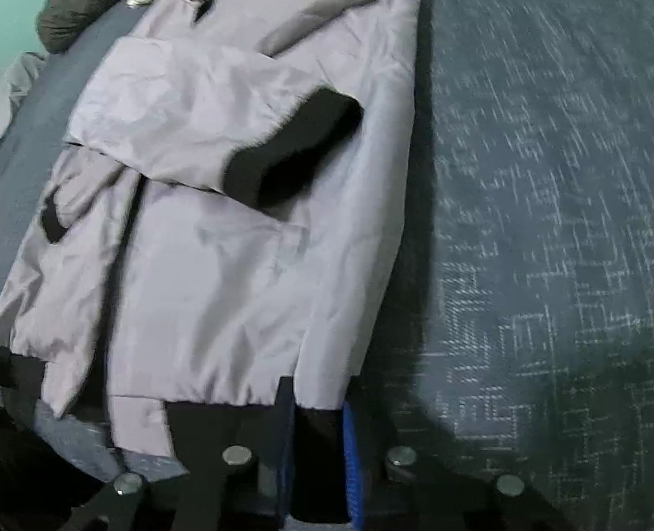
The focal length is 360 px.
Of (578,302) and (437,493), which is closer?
(437,493)

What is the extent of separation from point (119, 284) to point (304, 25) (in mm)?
264

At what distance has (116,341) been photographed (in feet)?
0.752

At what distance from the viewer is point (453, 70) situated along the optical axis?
0.632 ft

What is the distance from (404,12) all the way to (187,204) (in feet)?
0.700

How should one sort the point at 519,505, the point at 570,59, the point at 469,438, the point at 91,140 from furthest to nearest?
the point at 91,140, the point at 570,59, the point at 469,438, the point at 519,505

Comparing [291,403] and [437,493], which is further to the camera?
[291,403]

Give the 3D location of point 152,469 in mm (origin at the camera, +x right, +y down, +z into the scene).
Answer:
(-115, 132, 184)

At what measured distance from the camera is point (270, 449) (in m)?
0.077

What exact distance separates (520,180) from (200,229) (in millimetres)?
189

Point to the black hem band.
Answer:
(318, 428)

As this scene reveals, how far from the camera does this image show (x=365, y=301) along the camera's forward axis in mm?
124

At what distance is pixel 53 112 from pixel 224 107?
25.66 inches

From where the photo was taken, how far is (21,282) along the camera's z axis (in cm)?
32.7

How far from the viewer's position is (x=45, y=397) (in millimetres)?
253

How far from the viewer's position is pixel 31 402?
27.1 centimetres

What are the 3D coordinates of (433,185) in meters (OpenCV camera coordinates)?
(0.054, -0.041, 0.171)

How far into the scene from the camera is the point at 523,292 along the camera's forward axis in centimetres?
13.6
